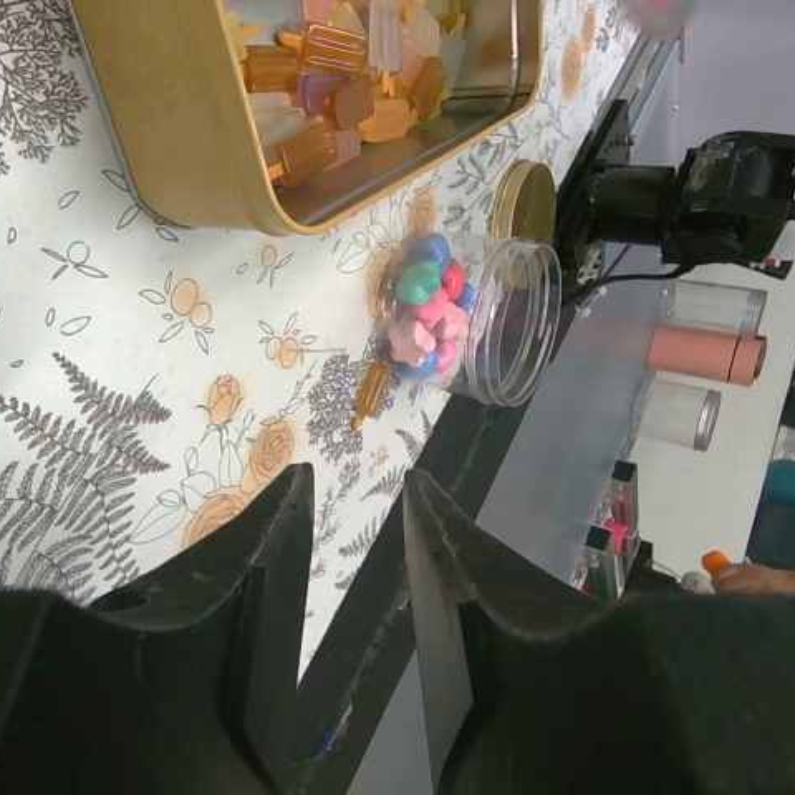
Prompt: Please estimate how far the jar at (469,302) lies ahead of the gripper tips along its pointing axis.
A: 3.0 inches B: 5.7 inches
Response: B: 5.7 inches

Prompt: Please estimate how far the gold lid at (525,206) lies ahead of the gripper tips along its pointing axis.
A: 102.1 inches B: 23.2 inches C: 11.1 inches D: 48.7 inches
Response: C: 11.1 inches

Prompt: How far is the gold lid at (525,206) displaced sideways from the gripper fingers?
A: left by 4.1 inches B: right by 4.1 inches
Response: B: right by 4.1 inches

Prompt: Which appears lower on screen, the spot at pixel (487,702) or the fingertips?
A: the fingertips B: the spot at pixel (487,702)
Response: B: the spot at pixel (487,702)

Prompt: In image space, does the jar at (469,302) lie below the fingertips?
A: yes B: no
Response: B: no

